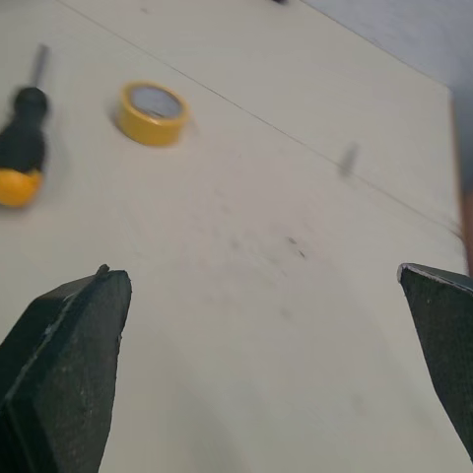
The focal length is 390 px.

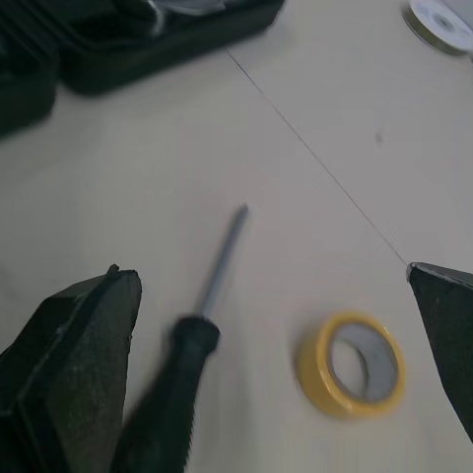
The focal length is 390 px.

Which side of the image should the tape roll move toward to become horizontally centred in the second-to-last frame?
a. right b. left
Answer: a. right
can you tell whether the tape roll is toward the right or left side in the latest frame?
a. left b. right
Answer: b. right
